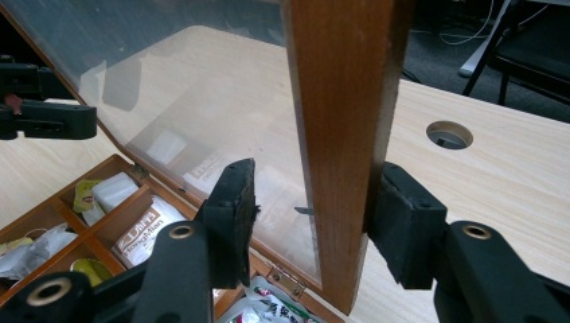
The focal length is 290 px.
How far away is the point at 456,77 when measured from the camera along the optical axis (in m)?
1.42

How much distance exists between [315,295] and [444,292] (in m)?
0.13

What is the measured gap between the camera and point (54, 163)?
0.36 m

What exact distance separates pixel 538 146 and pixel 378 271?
237mm

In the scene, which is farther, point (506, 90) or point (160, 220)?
point (506, 90)

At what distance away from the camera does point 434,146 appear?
32.8 cm

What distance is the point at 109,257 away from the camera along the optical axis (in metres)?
0.22

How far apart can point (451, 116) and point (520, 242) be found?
6.62 inches

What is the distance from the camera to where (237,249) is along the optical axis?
7.1 cm

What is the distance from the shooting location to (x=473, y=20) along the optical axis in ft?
5.55

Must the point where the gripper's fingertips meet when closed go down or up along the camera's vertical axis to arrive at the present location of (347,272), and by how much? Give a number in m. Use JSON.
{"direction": "down", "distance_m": 0.034}

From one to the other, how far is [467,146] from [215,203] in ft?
1.11

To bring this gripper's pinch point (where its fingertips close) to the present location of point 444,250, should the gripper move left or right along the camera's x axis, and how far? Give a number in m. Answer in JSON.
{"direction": "right", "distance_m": 0.028}

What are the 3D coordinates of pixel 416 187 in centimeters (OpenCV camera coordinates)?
(3.5, 0.7, 7.7)

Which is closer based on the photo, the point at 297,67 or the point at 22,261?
the point at 297,67

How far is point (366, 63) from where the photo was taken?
4.3 cm

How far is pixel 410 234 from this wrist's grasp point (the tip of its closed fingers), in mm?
49

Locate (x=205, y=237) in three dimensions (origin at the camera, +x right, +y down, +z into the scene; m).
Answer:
(-0.017, 0.017, 0.063)

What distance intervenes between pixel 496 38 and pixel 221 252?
3.590ft

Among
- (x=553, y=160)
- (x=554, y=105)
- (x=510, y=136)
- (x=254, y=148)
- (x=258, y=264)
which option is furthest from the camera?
(x=554, y=105)

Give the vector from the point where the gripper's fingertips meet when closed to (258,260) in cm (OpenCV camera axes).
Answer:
(-2.6, 6.2, 8.8)

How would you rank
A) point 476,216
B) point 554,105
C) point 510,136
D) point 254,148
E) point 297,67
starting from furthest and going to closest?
point 554,105 → point 510,136 → point 476,216 → point 254,148 → point 297,67

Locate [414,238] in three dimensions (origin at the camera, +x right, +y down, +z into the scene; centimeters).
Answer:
(3.1, 1.9, 7.0)

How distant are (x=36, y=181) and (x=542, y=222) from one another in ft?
1.75

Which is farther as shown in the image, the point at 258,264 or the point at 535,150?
the point at 535,150

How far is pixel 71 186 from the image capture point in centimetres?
26.6

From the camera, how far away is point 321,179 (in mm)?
74
